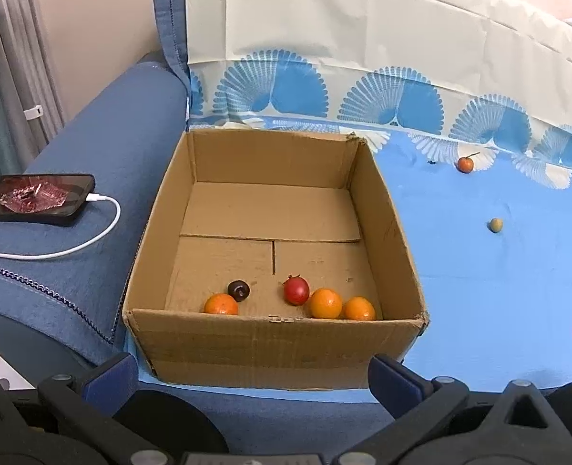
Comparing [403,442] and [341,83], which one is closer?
[403,442]

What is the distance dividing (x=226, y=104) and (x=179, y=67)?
14.0cm

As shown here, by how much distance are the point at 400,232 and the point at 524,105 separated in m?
0.741

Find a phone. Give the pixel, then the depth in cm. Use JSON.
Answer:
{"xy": [34, 199], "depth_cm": 32.5}

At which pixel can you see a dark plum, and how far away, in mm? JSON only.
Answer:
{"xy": [239, 289], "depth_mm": 410}

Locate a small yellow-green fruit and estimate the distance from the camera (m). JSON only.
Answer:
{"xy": [496, 225], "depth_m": 0.592}

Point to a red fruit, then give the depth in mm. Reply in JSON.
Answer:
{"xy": [296, 289], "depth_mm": 412}

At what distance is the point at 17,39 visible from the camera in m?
0.632

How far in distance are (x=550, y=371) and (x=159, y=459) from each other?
1.824 ft

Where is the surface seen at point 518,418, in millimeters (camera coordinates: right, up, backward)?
(69, -50, -75)

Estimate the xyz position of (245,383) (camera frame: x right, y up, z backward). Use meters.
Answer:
(-0.043, -0.164, -0.361)

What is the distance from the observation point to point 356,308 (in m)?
0.387

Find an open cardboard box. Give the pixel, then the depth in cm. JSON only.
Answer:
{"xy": [150, 257], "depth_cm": 36.4}

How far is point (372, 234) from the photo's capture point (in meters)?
0.480

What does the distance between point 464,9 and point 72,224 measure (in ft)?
3.008

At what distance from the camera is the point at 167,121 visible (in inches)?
23.57

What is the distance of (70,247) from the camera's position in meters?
0.308

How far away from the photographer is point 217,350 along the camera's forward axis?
12.48 inches

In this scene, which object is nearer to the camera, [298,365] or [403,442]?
[403,442]

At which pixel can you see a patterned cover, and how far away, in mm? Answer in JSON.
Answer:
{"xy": [360, 71], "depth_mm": 748}

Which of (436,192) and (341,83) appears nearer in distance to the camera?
(436,192)

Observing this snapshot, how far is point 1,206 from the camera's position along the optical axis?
310 millimetres

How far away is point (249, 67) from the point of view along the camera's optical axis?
72.6cm
